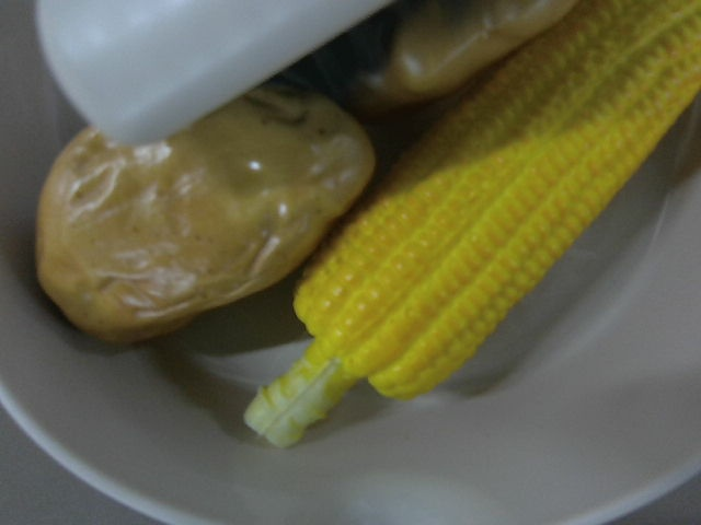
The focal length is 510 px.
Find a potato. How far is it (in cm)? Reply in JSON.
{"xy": [198, 219], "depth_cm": 12.1}
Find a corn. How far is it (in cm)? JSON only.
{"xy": [493, 242], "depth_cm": 12.7}
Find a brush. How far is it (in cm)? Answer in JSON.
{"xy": [175, 56], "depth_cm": 9.4}
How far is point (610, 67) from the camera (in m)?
0.126
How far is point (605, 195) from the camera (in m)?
0.131
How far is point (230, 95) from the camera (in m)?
0.102
